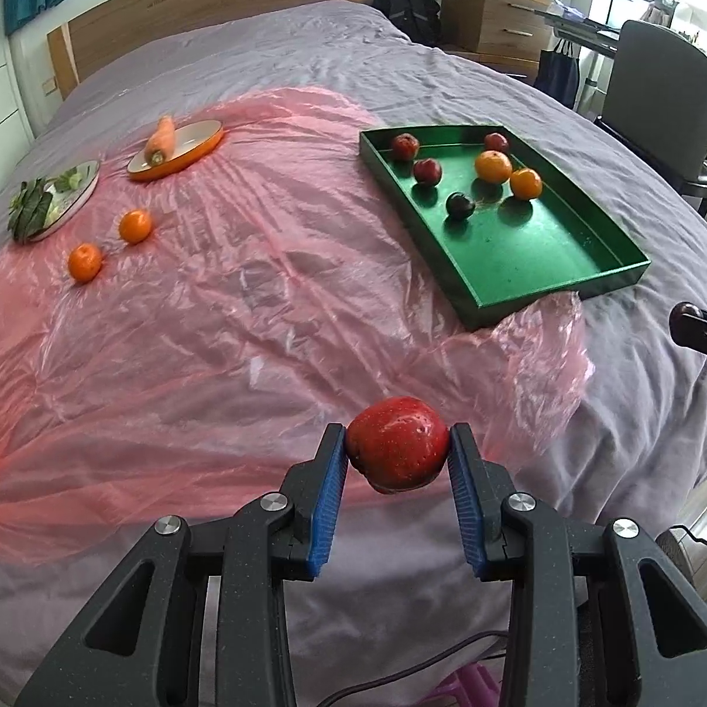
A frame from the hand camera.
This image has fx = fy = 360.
the carrot is the destination; in depth from the camera, the red apple goes farther
The side of the image the carrot must move toward to reach the red apple is the right.
Considering only the image's vertical axis, the way the carrot lies from the red apple is up.
